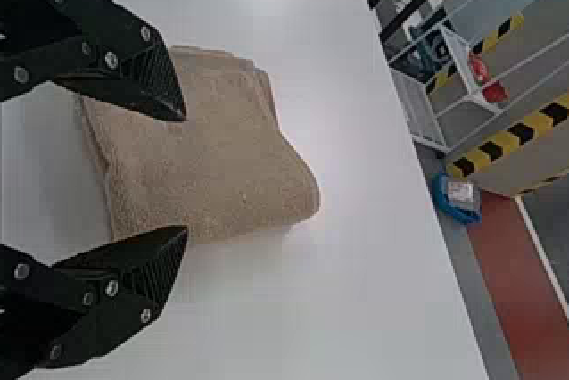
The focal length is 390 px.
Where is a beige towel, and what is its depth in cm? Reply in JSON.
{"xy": [211, 173], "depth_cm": 32.6}
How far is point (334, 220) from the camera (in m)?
0.438
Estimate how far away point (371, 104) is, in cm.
61.6
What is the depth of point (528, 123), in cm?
208.4
